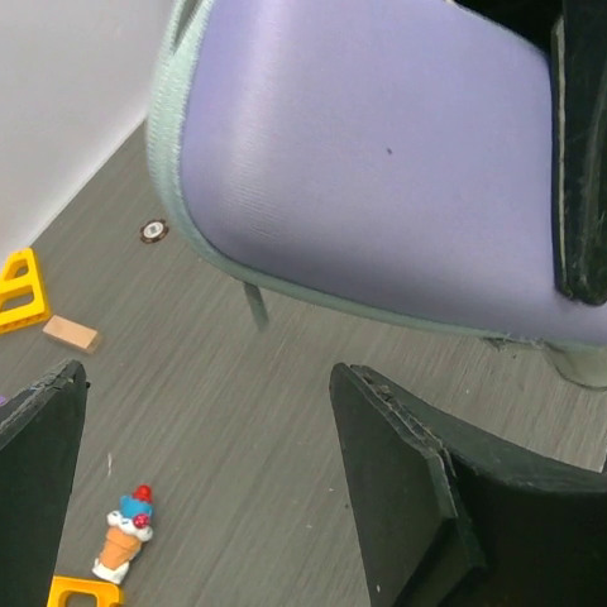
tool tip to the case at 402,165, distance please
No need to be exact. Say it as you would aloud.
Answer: seventy-one millimetres
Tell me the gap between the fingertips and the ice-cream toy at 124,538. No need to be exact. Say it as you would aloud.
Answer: three hundred fifty-eight millimetres
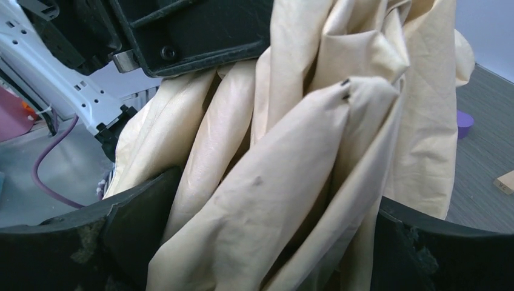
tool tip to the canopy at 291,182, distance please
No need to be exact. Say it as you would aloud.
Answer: seventy-eight millimetres
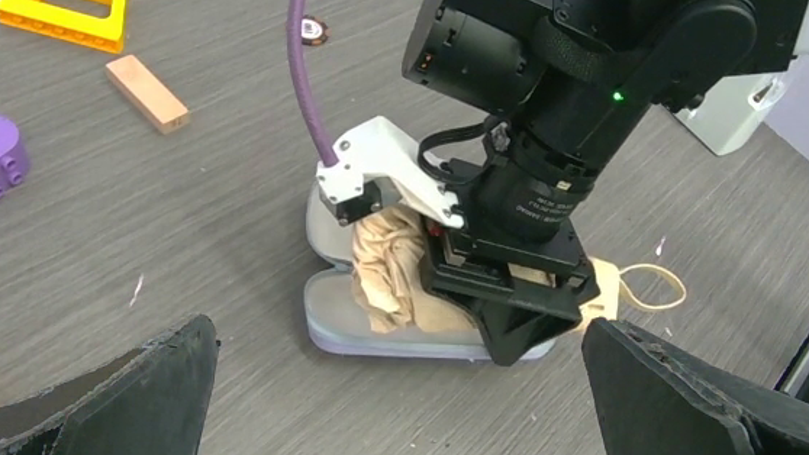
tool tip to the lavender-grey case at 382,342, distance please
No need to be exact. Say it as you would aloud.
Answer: two hundred fifty-six millimetres
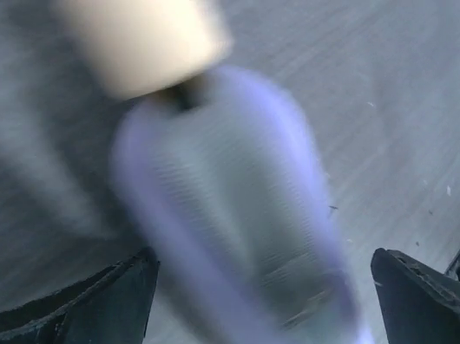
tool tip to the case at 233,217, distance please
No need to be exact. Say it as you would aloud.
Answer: thirty-eight millimetres
